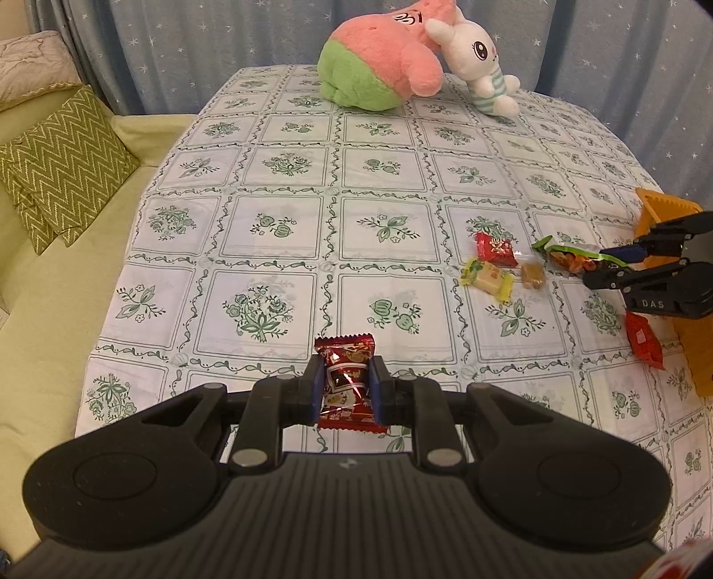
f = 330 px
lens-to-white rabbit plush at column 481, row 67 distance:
14.5 inches
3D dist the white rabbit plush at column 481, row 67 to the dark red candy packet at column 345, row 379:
17.9 inches
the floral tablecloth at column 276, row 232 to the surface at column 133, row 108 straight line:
43.9 inches
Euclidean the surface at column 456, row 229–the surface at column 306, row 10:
27.4 inches
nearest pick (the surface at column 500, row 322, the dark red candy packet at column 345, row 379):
the dark red candy packet at column 345, row 379
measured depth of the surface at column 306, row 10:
23.3 inches
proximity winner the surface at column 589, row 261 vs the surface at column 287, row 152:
the surface at column 589, row 261
